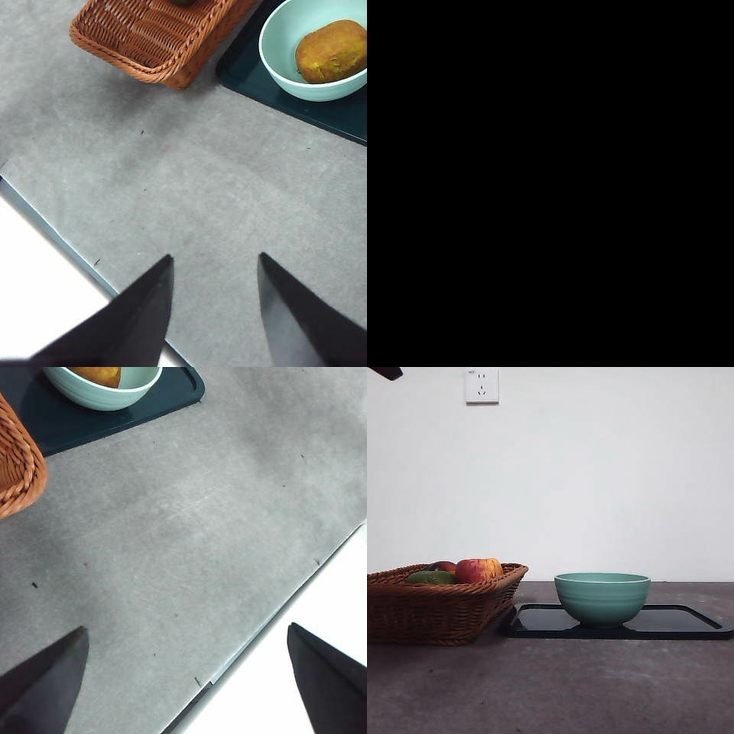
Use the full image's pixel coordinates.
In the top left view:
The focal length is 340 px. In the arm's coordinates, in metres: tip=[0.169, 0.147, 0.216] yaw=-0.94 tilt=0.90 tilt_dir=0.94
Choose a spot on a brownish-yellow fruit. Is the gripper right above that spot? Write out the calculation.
Brownish-yellow fruit: at (336, 51)
Going straight down, the gripper lands at: (296, 319)
Offset right in the image: about 0.065 m
Offset up in the image: about 0.221 m
Image right, in the arm's axes = (cos(yaw), sin(yaw)) = (cos(-0.94), sin(-0.94)) = (0.590, -0.808)
Image up, in the arm's axes = (-sin(yaw), cos(yaw)) = (0.808, 0.590)
Move = offset right * image right + offset up * image up = 0.065 * (0.590, -0.808) + 0.221 * (0.808, 0.590) = (0.217, 0.078) m
Target = tip + move = (0.169, 0.147) + (0.217, 0.078) = (0.386, 0.225) m
Distance to move = sqrt(0.217^2 + 0.078^2) = 0.231 m
Lined up (within 0.02 m)? 0.231 >= 0.02, so no
